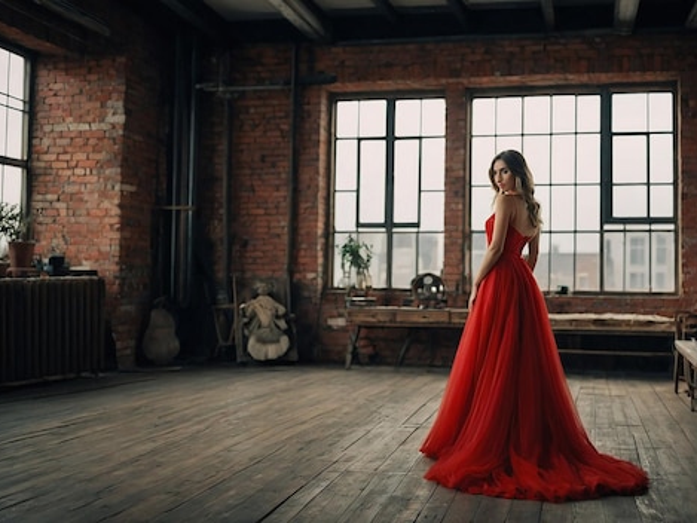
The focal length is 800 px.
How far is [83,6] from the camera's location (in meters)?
7.51

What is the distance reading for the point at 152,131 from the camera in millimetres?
8719

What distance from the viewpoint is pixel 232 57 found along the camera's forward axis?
937cm

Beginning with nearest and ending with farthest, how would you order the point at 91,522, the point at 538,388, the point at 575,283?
the point at 91,522
the point at 538,388
the point at 575,283

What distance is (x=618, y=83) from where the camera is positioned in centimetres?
847

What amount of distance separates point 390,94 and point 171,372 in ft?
12.9

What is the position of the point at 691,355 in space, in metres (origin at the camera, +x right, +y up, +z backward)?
(2.45, -0.67, -5.57)

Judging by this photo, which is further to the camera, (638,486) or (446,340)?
(446,340)

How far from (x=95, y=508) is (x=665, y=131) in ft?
23.4

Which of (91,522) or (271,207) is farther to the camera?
(271,207)

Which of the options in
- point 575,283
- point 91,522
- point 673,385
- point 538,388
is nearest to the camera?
point 91,522

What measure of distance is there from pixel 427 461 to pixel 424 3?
5721mm

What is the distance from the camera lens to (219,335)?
895 centimetres

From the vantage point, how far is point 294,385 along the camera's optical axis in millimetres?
7078

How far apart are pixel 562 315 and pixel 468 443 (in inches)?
175

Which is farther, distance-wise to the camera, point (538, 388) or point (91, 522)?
point (538, 388)

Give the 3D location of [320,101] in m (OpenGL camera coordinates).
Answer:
(-0.32, 1.82, -9.08)

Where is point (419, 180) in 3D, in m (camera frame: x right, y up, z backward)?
(0.81, 0.92, -9.00)

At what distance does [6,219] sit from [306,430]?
3714mm

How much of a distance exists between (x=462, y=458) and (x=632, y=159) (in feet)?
18.7

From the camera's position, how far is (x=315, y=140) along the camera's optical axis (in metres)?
9.08

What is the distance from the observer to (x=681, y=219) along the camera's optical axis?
317 inches

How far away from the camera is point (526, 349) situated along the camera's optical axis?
12.9 feet
